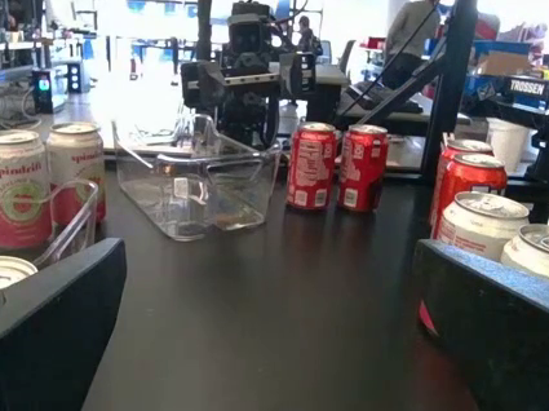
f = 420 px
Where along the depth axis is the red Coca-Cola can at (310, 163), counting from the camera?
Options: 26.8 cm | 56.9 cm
56.9 cm
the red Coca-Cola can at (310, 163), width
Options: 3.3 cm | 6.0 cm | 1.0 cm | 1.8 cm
6.0 cm
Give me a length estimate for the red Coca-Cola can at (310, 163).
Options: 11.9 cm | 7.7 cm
11.9 cm
